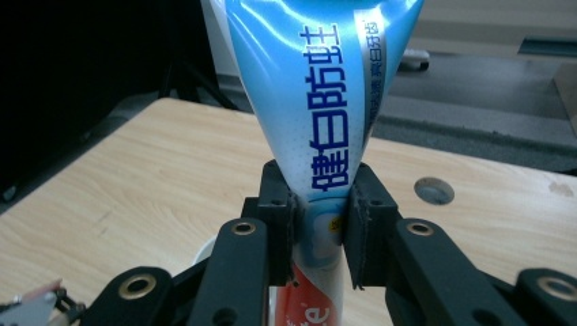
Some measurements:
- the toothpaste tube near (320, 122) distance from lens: 74mm
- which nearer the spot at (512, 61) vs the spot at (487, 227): The spot at (487, 227)
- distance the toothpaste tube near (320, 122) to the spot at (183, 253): 328mm
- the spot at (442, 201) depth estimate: 379mm
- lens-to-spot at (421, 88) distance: 1703mm
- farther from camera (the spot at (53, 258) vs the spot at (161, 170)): The spot at (161, 170)
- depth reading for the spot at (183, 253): 350mm
